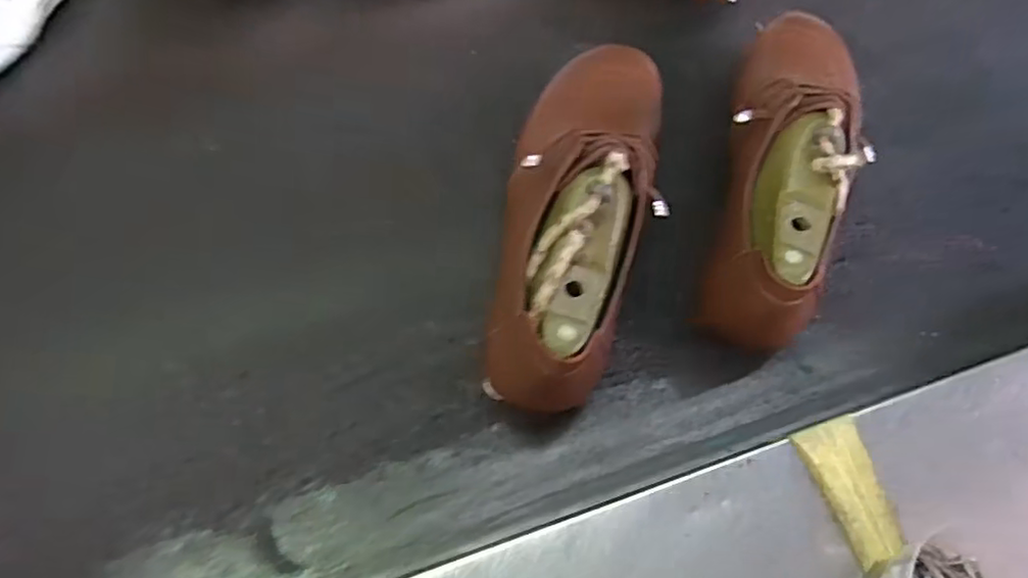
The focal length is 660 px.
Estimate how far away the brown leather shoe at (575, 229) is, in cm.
37.1
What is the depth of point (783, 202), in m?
0.35
